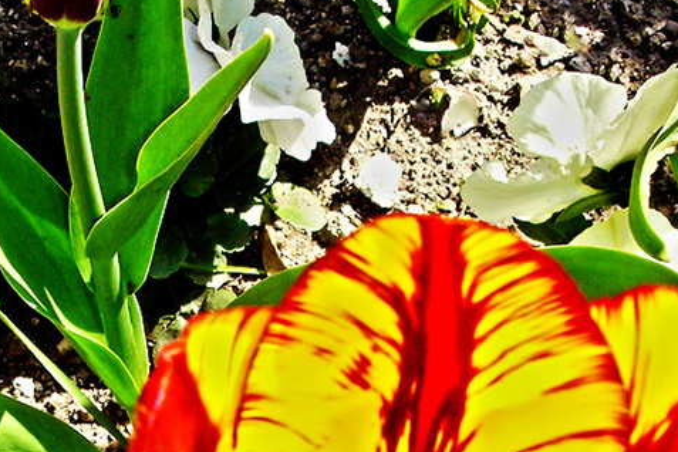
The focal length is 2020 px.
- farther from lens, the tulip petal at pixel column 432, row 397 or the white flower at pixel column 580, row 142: The white flower.
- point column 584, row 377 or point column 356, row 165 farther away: Point column 356, row 165.
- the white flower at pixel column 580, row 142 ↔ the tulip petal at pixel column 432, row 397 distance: 10 cm.
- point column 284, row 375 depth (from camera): 27 cm.
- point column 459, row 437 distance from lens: 29 cm.
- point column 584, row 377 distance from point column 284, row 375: 4 cm.
